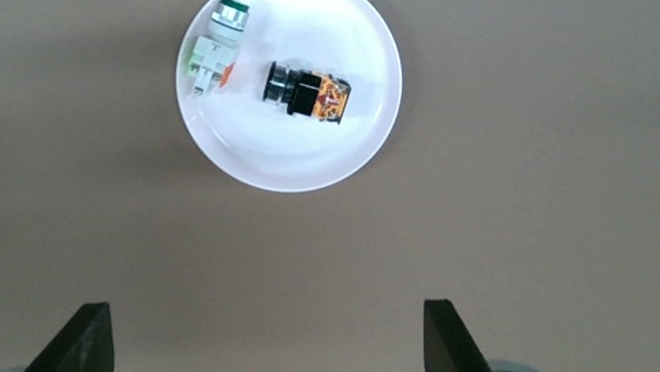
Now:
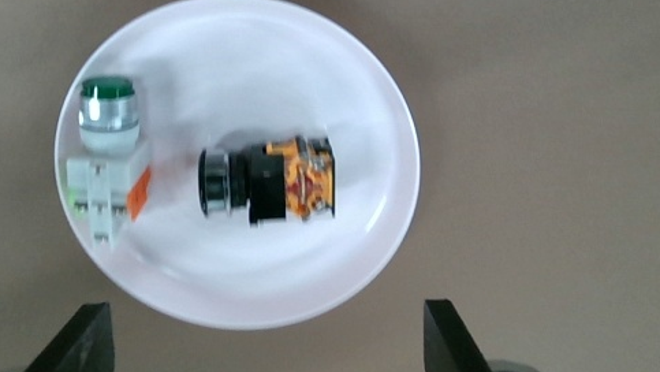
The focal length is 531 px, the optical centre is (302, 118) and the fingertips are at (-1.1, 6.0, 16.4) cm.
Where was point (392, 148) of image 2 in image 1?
[383, 100]
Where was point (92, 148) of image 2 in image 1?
[213, 35]
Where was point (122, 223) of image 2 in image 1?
[212, 87]
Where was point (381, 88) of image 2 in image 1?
[389, 61]
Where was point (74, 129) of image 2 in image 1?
[207, 21]
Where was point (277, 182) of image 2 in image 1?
[313, 93]
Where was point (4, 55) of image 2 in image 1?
out of view
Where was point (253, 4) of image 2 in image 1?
out of view
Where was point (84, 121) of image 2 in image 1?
[215, 17]
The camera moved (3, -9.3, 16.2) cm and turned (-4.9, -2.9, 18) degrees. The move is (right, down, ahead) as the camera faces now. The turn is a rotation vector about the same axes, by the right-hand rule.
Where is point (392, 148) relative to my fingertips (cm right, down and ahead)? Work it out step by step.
Match in image 1: (383, 100)
Lens distortion: small
Corrected for the turn = (383, 100) rotated by (4.9, 2.9, -18) degrees = (394, 26)
Parallax in y = 26 - 148 = -122 px
Pixels from centre = 26 - 118 = -92 px
Depth = (focal length * move down - pixels from centre * move ahead) / parallax = (531 * (-9.3) - (-92) * 16.2) / (-122) = (-4938.3 - (-1490.4)) / (-122) = -3447.9 / (-122) = 28.3 cm
Right of the camera = (x - centre x) * depth / focal length = (392 - 302) * 28.3 / 531 = 4.8 cm
Down from the camera = (y - centre y) * depth / focal length = (148 - 118) * 28.3 / 531 = 1.6 cm
Offset = (right, down, depth) - fingertips = (4.8, 1.6, 28.3) - (-1.1, 6.0, 16.4) = (5.9, -4.4, 11.9) cm
Between the fingers? no
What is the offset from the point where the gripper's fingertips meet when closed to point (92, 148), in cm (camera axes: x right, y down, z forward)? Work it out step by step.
Match in image 1: (213, 35)
Lens distortion: small
Corrected for the turn = (213, 35) rotated by (4.9, 2.9, -18) degrees = (210, 17)
Parallax in y = 17 - 148 = -131 px
Pixels from centre = 17 - 118 = -101 px
Depth = (focal length * move down - pixels from centre * move ahead) / parallax = (531 * (-9.3) - (-101) * 16.2) / (-131) = (-4938.3 - (-1636.2)) / (-131) = -3302.1 / (-131) = 25.2 cm
Right of the camera = (x - centre x) * depth / focal length = (92 - 302) * 25.2 / 531 = -10.0 cm
Down from the camera = (y - centre y) * depth / focal length = (148 - 118) * 25.2 / 531 = 1.4 cm
Offset = (right, down, depth) - fingertips = (-10.0, 1.4, 25.2) - (-1.1, 6.0, 16.4) = (-8.9, -4.6, 8.8) cm
Between the fingers? no
